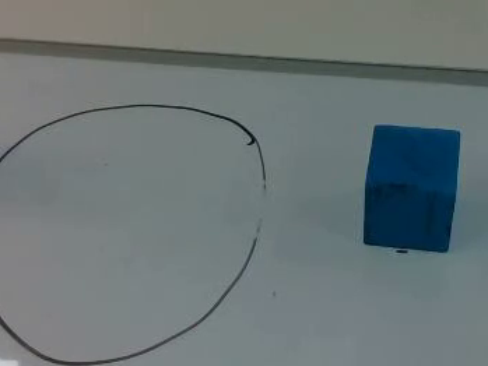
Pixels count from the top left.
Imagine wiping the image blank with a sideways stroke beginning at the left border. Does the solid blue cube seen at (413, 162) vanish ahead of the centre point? no
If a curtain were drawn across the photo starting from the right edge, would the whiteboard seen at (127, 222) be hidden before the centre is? no
